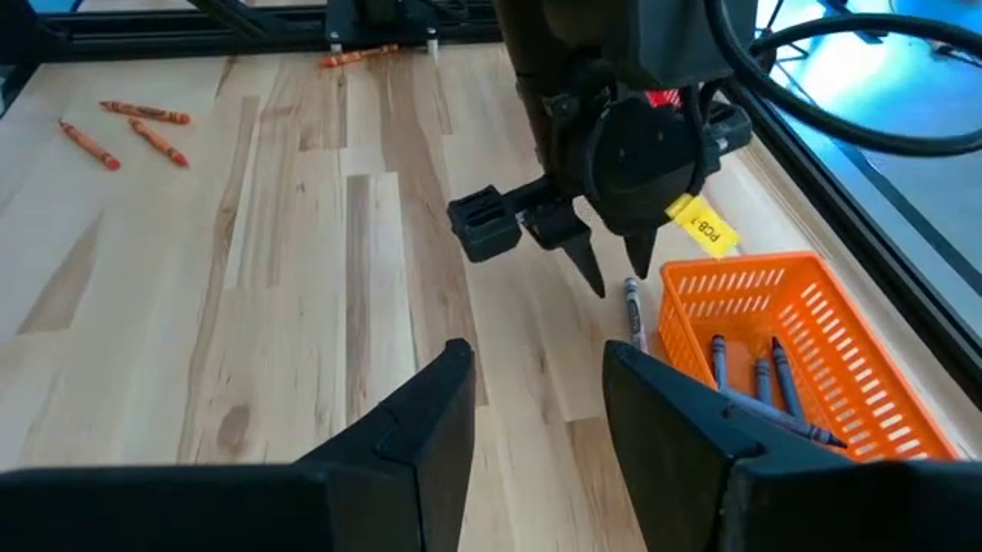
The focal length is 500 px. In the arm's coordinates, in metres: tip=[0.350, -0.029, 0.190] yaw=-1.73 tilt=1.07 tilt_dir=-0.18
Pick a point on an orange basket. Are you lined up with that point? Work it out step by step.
Orange basket: pixel (758, 298)
Where the gripper would land if it went straight down: below the picture
Gap right in the picture ≈ 0.176 m
Gap up in the picture ≈ 0.158 m
Picture right, in the arm's axes = (cos(yaw), sin(yaw)) = (cos(-1.73), sin(-1.73)) = (-0.159, -0.987)
Picture up, in the arm's axes = (-sin(yaw), cos(yaw)) = (0.987, -0.159)
Move = gap right × picture right + gap up × picture up = 0.176 × (-0.159, -0.987) + 0.158 × (0.987, -0.159) = (0.128, -0.199) m
New position = tip + move = (0.350, -0.029) + (0.128, -0.199) = (0.478, -0.228) m
Distance to move = √(0.128² + (-0.199)²) = 0.237 m
Lined up (within 0.02 m)? 0.237 ≥ 0.02, so no
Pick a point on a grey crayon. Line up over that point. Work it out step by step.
Grey crayon: pixel (786, 381)
Where the gripper would land if it went straight down: below the picture
Gap right in the picture ≈ 0.181 m
Gap up in the picture ≈ 0.101 m
Picture right, in the arm's axes = (cos(yaw), sin(yaw)) = (cos(-1.73), sin(-1.73)) = (-0.159, -0.987)
Picture up, in the arm's axes = (-sin(yaw), cos(yaw)) = (0.987, -0.159)
Move = gap right × picture right + gap up × picture up = 0.181 × (-0.159, -0.987) + 0.101 × (0.987, -0.159) = (0.071, -0.195) m
New position = tip + move = (0.350, -0.029) + (0.071, -0.195) = (0.421, -0.224) m
Distance to move = √(0.071² + (-0.195)²) = 0.208 m
Lined up already (within 0.02 m)? 0.208 ≥ 0.02, so no
